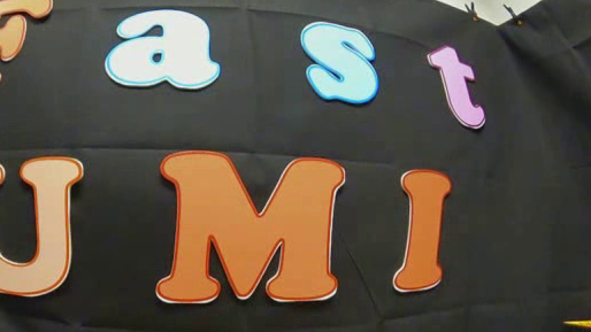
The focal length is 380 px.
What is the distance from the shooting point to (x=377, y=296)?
730 mm

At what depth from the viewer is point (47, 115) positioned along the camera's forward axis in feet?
1.831

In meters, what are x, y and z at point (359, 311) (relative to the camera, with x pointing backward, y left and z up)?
(-0.706, -0.152, -0.326)

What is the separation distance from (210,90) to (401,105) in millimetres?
457

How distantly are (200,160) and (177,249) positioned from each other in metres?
0.185

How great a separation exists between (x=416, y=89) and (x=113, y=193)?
76.9cm

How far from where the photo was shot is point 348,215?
736 mm

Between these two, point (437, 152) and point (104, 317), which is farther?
point (437, 152)

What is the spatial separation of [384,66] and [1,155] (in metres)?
0.874

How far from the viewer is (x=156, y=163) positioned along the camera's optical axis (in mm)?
613

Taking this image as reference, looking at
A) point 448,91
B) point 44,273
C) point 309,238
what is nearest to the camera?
point 44,273

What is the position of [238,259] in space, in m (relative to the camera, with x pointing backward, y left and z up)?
(-0.623, 0.096, -0.185)

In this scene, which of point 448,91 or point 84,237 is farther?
point 448,91

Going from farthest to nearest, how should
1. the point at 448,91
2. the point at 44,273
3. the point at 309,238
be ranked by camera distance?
1. the point at 448,91
2. the point at 309,238
3. the point at 44,273

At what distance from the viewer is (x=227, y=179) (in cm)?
64.7

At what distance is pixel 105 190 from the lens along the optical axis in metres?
0.567

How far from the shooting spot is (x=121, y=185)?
0.580 metres

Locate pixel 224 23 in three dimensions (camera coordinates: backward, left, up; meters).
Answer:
(-0.743, 0.125, 0.354)

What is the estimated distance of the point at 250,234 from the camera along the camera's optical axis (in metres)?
0.640

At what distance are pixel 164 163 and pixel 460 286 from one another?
78.0 centimetres

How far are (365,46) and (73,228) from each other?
79.8 centimetres

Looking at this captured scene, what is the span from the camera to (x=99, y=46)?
2.062 ft

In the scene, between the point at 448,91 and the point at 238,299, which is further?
the point at 448,91
